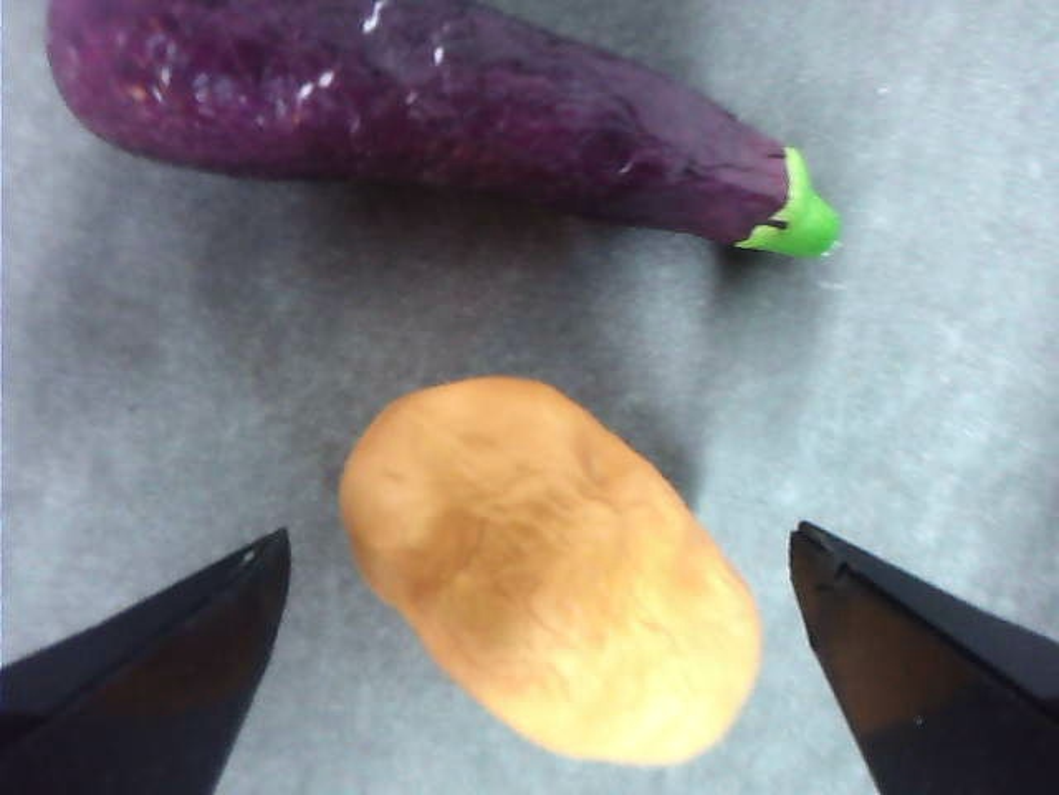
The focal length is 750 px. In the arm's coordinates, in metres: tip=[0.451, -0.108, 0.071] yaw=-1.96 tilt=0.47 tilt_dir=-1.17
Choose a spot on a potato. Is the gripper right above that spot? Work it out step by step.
Potato: pixel (555, 573)
Going straight down, the gripper lands at: (541, 551)
Offset right in the image ≈ 0.002 m
Offset up in the image ≈ -0.004 m
Image right, in the arm's axes = (cos(yaw), sin(yaw)) = (cos(-1.96), sin(-1.96)) = (-0.379, -0.925)
Image up, in the arm's axes = (-sin(yaw), cos(yaw)) = (0.925, -0.379)
Move = offset right * image right + offset up * image up = 0.002 * (-0.379, -0.925) + (-0.004) * (0.925, -0.379) = (-0.004, 0.000) m
Goal = tip + move = (0.451, -0.108) + (-0.004, 0.000) = (0.447, -0.108) m
Distance to move = sqrt((-0.004)^2 + 0.000^2) = 0.004 m
Lined up (within 0.02 m)? 0.004 < 0.02, so yes
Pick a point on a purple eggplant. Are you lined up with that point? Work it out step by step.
Purple eggplant: pixel (412, 110)
Going straight down, the gripper lands at: (541, 551)
Offset right in the image ≈ -0.018 m
Offset up in the image ≈ 0.079 m
Image right, in the arm's axes = (cos(yaw), sin(yaw)) = (cos(-1.96), sin(-1.96)) = (-0.379, -0.925)
Image up, in the arm's axes = (-sin(yaw), cos(yaw)) = (0.925, -0.379)
Move = offset right * image right + offset up * image up = -0.018 * (-0.379, -0.925) + 0.079 * (0.925, -0.379) = (0.080, -0.013) m
Goal = tip + move = (0.451, -0.108) + (0.080, -0.013) = (0.531, -0.121) m
Distance to move = sqrt(0.080^2 + (-0.013)^2) = 0.081 m
Lined up (within 0.02 m)? 0.081 >= 0.02, so no
